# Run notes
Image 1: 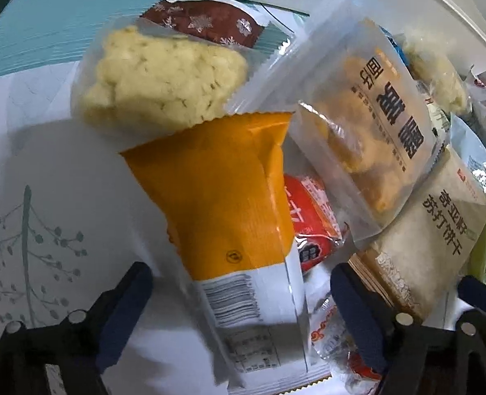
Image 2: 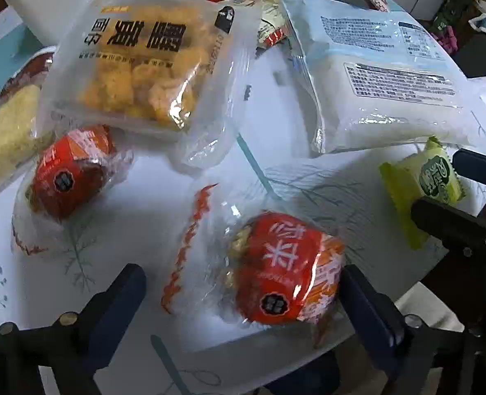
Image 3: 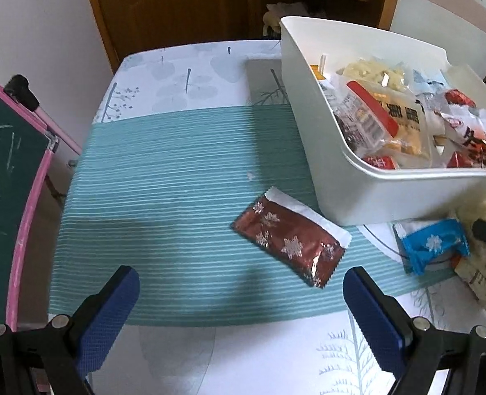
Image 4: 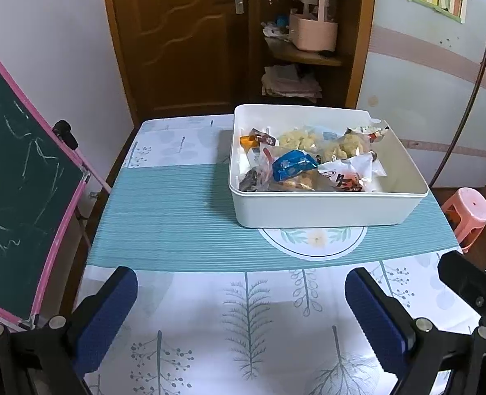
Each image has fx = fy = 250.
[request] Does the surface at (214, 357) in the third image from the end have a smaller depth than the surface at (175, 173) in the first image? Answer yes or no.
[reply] no
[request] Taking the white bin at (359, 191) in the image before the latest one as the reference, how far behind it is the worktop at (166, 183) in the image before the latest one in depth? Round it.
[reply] approximately 0.08 metres
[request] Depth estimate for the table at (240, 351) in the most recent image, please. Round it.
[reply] approximately 0.26 metres
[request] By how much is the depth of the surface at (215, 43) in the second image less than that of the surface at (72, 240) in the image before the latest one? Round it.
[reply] 0.09 metres
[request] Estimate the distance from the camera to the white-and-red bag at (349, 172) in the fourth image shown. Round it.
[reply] approximately 0.36 metres
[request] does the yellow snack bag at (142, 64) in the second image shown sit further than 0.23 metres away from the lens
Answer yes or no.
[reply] no
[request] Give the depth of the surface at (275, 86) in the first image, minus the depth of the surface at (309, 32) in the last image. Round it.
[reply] -0.76 metres
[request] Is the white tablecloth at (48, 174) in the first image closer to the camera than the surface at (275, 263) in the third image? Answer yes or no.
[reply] yes
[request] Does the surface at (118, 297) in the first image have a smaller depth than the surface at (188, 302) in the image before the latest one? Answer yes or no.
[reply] yes
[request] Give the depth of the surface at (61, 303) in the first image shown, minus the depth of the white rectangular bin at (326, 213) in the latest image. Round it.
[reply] -0.24 metres
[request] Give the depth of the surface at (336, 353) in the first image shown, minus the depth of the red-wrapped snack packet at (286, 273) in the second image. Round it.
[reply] 0.03 metres
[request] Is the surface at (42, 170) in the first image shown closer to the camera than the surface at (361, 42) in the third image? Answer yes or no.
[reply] yes
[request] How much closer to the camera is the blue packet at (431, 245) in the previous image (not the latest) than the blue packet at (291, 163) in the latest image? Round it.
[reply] 0.21 metres
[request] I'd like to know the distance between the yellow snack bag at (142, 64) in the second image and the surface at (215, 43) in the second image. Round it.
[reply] approximately 0.04 metres
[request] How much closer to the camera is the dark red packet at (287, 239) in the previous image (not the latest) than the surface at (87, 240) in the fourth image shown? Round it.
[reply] 0.84 metres
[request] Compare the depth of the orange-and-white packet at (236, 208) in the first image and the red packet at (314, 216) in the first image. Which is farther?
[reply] the red packet
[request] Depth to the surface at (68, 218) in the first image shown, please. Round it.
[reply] approximately 0.11 metres
